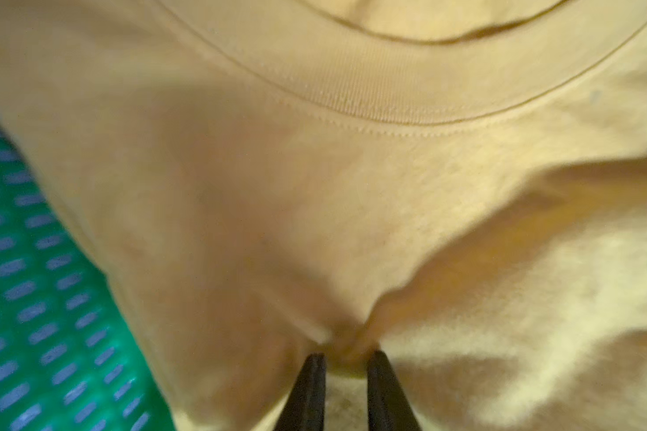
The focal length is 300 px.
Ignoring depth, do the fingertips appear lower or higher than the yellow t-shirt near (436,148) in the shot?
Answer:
lower
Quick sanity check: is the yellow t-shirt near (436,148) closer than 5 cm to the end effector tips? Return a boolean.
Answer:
false
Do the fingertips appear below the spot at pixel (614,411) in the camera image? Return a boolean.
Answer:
false
